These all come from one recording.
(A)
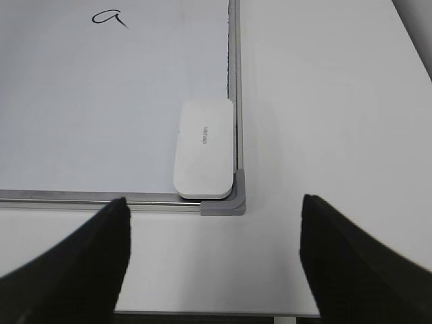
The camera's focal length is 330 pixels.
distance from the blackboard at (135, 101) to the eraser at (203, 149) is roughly 12.8 centimeters
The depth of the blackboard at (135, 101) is 43.9 centimeters.
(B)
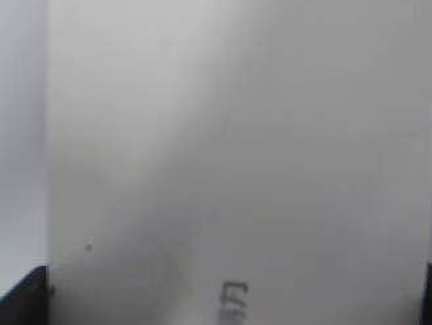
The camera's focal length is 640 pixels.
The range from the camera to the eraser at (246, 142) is 9.8 centimeters.
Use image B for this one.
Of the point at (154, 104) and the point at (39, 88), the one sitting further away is the point at (39, 88).
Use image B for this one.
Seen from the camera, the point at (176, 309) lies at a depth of 10.2 centimeters.
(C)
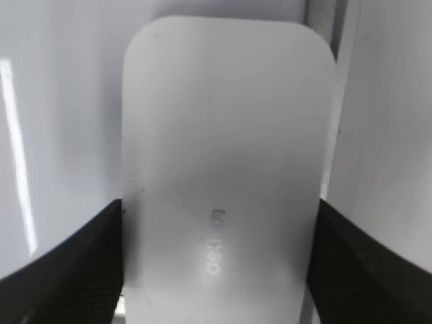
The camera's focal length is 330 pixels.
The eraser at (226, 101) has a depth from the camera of 9.7 centimeters.
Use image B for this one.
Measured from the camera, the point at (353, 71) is 9.6 centimeters away.
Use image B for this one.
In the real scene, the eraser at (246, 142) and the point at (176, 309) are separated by 2.9 centimeters, point to point.
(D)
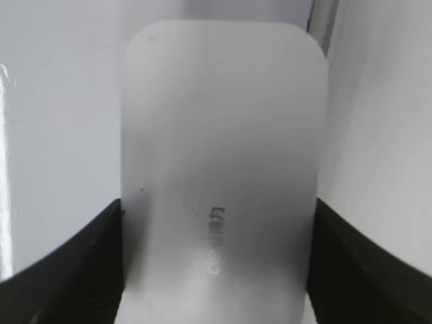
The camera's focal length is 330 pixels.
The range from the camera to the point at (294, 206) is 10.3 centimeters.
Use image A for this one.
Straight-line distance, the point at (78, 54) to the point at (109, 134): 16.2 centimeters.
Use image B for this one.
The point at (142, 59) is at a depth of 9.7 centimeters.
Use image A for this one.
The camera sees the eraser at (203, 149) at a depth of 37.8 centimeters.
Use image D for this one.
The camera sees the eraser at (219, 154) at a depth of 10.0 centimeters.
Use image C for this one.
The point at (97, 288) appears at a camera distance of 8.7 centimeters.
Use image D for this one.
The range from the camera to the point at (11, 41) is 19.9 centimeters.
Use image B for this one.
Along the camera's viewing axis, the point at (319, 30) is 9.5 centimeters out.
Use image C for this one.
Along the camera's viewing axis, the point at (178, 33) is 9.4 centimeters out.
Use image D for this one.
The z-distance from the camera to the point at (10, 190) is 22.7 centimeters.
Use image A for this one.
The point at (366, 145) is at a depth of 39.9 centimeters.
